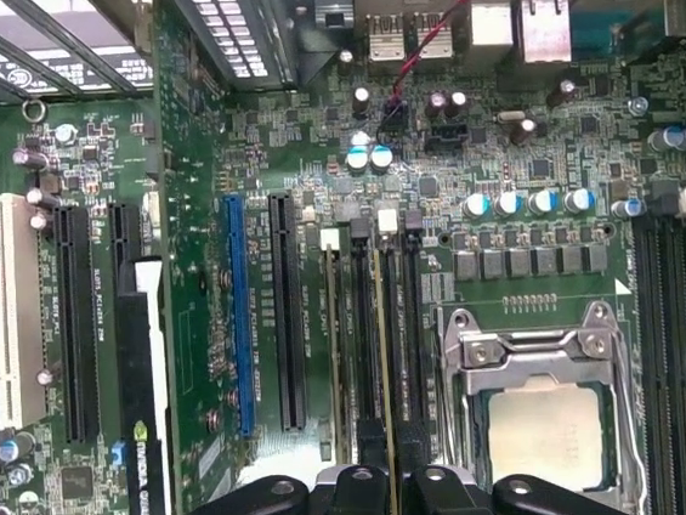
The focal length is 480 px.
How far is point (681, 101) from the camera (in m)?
0.195
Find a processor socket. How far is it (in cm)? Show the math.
Position in the image: (543, 425)
Endpoints: (441, 416), (631, 406)
Apparent size = √((631 - 441)² + (416 - 406)²) = 190 px
Physical size ≈ 7.6 cm
Depth = focal length × physical size / apparent size = 480 × 7.6 / 190 = 19.2 cm
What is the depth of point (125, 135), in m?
0.190
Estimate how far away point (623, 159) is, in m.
0.193
